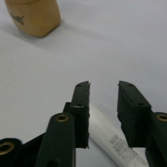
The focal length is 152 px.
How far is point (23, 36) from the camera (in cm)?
25.8
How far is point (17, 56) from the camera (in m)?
0.231
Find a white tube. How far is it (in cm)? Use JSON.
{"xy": [107, 133], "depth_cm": 13.1}
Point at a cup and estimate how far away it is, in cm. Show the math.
Position in the image: (35, 17)
Endpoints: (12, 18), (60, 18)
Apparent span = 60 − 12 = 48 px
Real span ≈ 7.4 cm
Distance = focal length × real span / apparent span = 152 × 7.4 / 48 = 23.4 cm
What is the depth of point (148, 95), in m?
0.173
